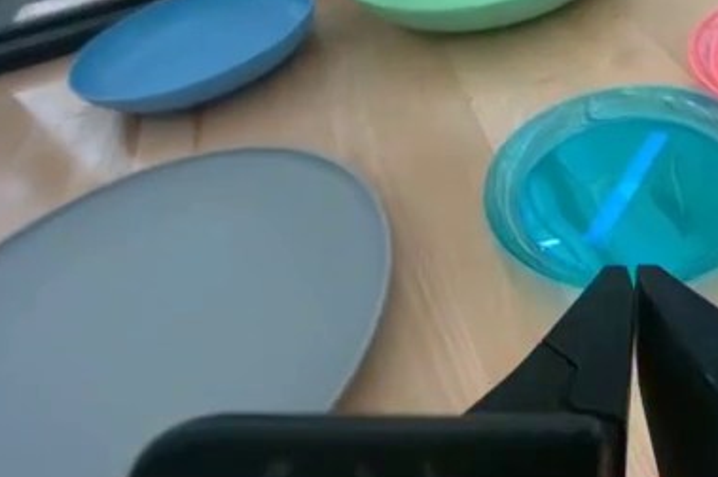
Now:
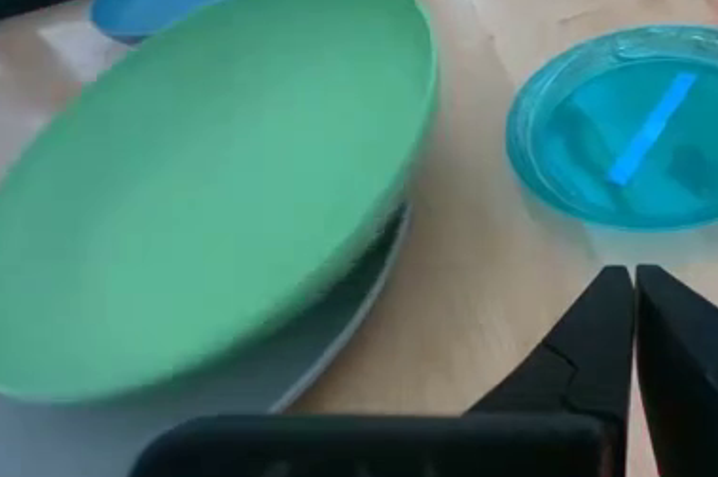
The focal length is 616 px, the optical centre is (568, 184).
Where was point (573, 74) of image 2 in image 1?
[549, 136]
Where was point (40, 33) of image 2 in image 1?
[16, 95]
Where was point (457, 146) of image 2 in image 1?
[437, 209]
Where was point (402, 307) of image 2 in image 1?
[385, 375]
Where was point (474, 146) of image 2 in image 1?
[454, 209]
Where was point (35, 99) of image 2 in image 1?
[10, 165]
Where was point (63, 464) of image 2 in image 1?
out of view
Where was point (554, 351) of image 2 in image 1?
on the gripper
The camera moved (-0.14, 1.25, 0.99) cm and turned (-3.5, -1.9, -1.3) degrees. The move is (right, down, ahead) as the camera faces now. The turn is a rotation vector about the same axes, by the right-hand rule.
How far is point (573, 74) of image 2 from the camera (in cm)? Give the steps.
Same point in image 1: (549, 136)
Lens distortion: small
Corrected for the turn = (549, 136) rotated by (3.5, 1.9, 1.3) degrees = (571, 98)
Shift in y = 98 - 74 = 24 px
Pixels from centre = 98 - 184 = -86 px
Depth = (focal length * move down - pixels from centre * move ahead) / shift = (616 * 1.25 - (-86) * 0.99) / 24 = (770 - (-85.14)) / 24 = 855.14 / 24 = 35.6 cm
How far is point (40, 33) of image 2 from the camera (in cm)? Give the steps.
Same point in image 1: (16, 95)
Lens distortion: too large to triangulate
Depth: about 53.7 cm
